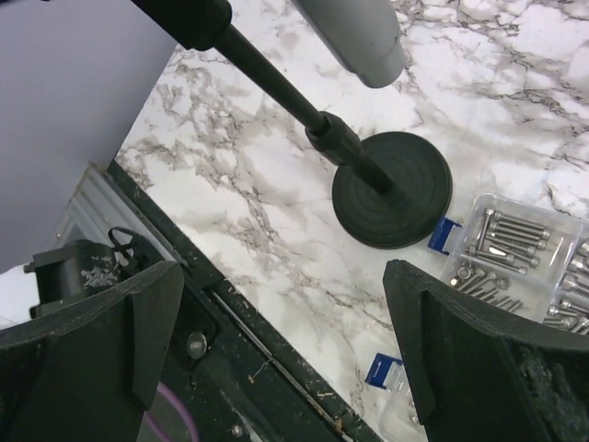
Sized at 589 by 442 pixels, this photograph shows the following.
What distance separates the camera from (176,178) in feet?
1.614

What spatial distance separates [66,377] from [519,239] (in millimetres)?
297

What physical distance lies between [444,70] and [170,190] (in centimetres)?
36.2

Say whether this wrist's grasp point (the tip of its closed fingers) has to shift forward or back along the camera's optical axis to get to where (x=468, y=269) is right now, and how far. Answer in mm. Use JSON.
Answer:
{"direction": "forward", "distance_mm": 140}

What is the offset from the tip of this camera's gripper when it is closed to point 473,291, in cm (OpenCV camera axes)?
(14.7, 3.5, 13.7)

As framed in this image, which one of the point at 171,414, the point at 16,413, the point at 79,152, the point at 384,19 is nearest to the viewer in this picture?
the point at 16,413

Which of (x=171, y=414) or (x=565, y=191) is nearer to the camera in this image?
(x=565, y=191)

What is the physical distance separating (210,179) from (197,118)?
9.7 centimetres

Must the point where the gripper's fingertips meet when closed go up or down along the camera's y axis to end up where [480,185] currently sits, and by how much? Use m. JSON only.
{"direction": "up", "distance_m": 0.051}

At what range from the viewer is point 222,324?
0.412 m

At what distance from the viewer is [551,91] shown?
287 millimetres

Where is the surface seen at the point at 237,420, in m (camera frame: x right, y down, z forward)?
(-0.062, 0.206, 0.375)

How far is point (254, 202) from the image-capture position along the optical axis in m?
0.418

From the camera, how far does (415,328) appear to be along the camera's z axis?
0.377 ft

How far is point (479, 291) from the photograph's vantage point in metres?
0.283

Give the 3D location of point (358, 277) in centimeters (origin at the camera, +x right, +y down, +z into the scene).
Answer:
(5.8, 5.1, 34.0)

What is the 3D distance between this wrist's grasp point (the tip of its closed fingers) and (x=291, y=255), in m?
0.233

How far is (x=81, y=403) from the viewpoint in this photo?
8.0 centimetres

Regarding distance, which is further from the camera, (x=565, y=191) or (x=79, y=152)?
(x=79, y=152)

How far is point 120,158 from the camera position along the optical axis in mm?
567

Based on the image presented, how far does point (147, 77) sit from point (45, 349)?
1.985 ft

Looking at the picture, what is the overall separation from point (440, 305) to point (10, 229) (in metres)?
0.685

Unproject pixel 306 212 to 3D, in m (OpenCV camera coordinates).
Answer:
(0.010, -0.011, 0.380)

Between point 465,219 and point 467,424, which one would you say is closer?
point 467,424

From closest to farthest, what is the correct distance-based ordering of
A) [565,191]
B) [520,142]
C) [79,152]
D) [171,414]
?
1. [565,191]
2. [520,142]
3. [171,414]
4. [79,152]

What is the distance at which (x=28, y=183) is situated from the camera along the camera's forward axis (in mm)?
550

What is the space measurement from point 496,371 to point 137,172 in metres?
0.555
